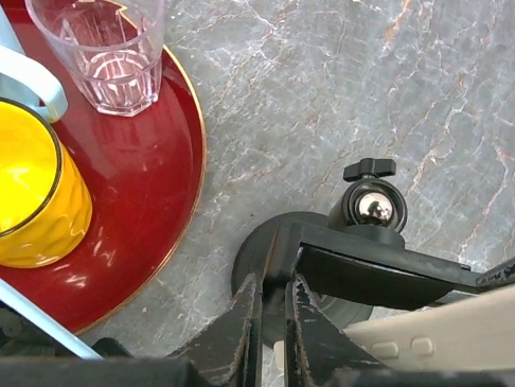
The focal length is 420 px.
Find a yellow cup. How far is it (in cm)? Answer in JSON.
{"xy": [13, 195], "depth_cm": 29.7}
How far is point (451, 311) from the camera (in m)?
0.078
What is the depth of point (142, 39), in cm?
27.5
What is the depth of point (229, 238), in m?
0.331
